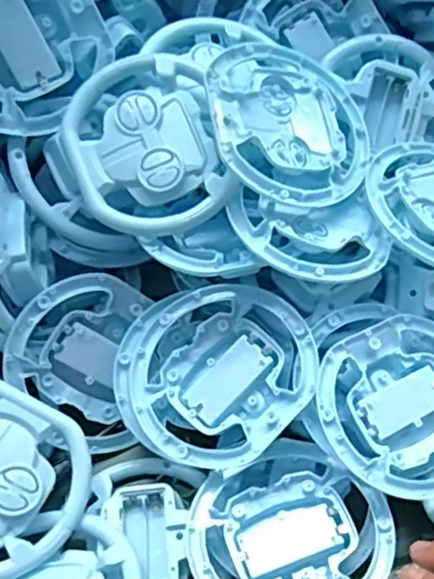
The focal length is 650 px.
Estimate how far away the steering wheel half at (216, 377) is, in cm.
37.9
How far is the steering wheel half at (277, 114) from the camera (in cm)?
38.5
